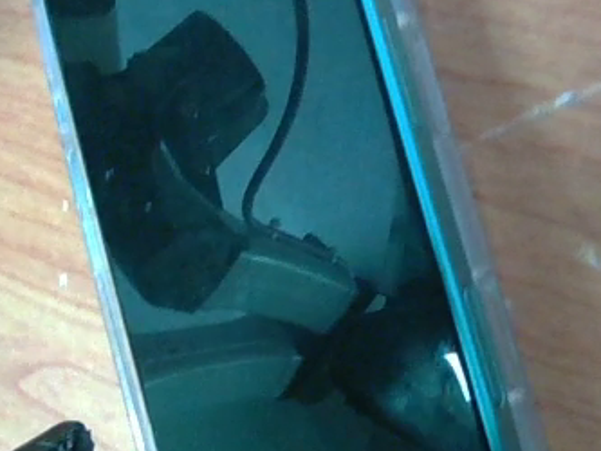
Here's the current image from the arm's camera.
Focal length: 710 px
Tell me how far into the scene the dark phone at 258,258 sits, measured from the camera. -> About 11.7 centimeters.
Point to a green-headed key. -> Not in this picture.
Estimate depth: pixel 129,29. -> About 12.9 centimeters.
